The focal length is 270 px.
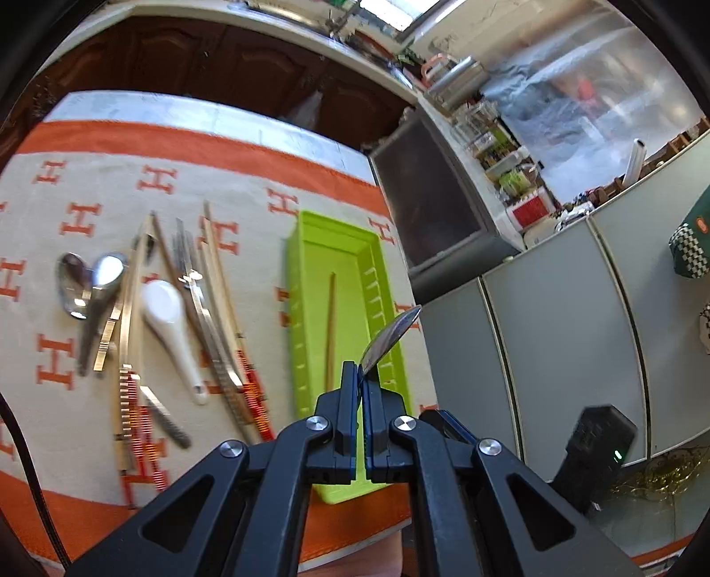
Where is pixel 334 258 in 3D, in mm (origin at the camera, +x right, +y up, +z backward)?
(-24, 56, -355)

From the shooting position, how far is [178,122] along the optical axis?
0.933 ft

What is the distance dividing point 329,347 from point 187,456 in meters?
0.187

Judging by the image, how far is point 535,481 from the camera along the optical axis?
0.047 metres

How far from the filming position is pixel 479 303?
0.644 metres

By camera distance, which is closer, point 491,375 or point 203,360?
point 203,360

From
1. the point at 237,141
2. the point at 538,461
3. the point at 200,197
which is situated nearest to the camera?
the point at 200,197

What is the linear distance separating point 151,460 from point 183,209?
10.10 inches

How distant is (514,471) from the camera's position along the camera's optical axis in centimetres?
5.2

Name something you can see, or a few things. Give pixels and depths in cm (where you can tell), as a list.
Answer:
- metal spoon (390, 337)
- lime green tray (310, 275)
- cloth (88, 187)
- white ceramic spoon (171, 320): 19.4 cm
- black box (594, 444)

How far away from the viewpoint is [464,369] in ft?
2.141

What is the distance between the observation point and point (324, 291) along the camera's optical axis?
32.5cm

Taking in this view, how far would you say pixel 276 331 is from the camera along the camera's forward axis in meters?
0.271

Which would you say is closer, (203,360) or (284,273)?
(203,360)

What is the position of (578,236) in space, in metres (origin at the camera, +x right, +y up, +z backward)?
(0.498, 0.144, -0.440)

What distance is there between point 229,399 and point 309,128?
3.117ft

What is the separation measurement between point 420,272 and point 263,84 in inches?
31.75

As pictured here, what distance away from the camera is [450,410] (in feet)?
2.175
